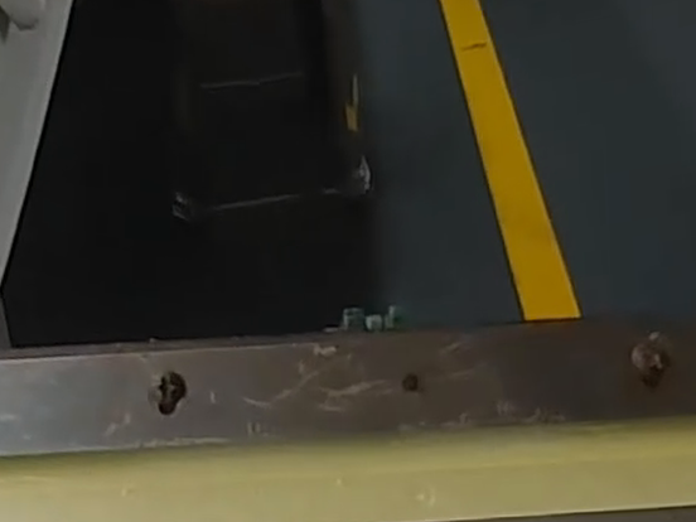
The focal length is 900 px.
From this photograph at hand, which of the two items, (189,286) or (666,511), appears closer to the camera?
(666,511)

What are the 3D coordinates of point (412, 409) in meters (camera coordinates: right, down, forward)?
(0.024, 0.056, 0.342)

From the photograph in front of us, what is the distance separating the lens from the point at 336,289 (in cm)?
178.0

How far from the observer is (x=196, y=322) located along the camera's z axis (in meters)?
1.804

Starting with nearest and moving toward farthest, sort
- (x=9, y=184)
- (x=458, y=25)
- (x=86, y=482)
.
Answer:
(x=86, y=482) < (x=9, y=184) < (x=458, y=25)

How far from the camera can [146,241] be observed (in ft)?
5.988

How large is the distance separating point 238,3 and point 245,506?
153.2 centimetres

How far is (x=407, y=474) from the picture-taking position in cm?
33.5

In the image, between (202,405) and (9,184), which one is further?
(9,184)

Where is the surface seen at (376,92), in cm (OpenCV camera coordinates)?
(6.9, -42.1, 227.2)

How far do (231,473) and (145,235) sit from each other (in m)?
1.552

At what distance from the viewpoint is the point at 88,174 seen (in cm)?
203.8

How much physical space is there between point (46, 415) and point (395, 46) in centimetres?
226.6

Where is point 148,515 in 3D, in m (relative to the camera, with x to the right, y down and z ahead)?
(-0.074, 0.094, 0.327)

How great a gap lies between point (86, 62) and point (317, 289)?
773 mm

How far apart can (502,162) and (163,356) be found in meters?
1.537

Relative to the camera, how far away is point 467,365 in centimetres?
34.4

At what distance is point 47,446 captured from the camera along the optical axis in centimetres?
33.4

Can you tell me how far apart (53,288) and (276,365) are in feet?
5.272

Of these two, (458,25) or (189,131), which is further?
(458,25)

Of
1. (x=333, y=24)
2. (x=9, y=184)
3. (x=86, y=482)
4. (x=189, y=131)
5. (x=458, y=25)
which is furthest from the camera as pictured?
(x=458, y=25)

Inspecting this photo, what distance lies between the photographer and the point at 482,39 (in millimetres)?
2120

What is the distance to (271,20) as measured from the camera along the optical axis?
1.756 m
